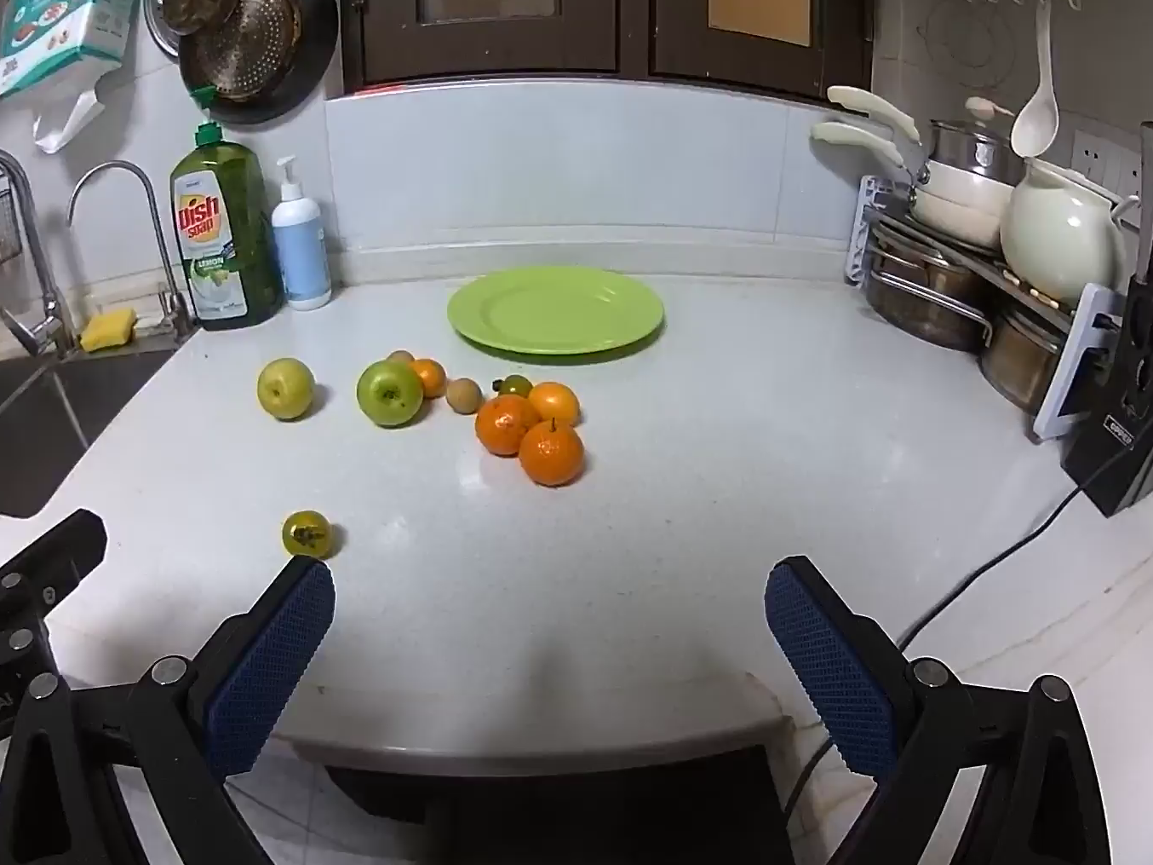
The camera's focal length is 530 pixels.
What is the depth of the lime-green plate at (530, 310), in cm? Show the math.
Physical span ≈ 22.1 cm
Edges: (448, 310), (662, 310)
Span in the image = 662 - 448 = 214 px
Distance from the camera = focal length × physical span / span in the image = 530 × 22.1 / 214 = 54.7 cm
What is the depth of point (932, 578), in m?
0.254
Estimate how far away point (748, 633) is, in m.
0.240
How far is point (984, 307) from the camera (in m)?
0.469
